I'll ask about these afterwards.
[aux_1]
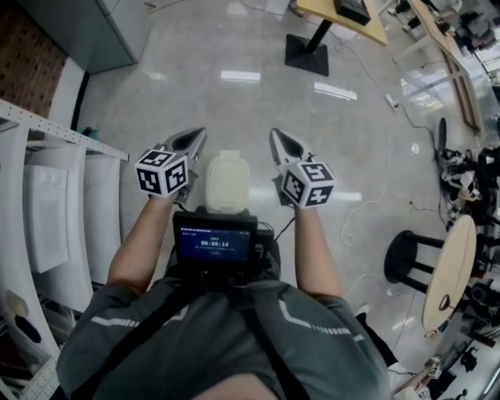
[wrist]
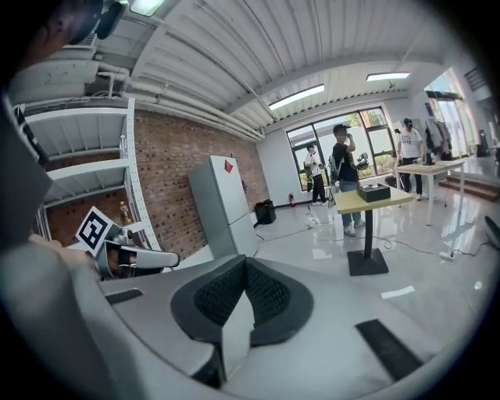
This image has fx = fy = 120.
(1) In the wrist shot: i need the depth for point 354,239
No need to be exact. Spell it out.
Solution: Four feet.
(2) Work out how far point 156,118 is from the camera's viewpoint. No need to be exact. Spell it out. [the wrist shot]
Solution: Four feet.
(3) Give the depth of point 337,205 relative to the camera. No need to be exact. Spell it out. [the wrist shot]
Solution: Three feet.
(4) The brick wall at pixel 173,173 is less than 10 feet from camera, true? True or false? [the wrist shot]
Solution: True.
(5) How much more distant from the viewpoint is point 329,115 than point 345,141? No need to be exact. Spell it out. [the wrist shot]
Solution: Five feet.
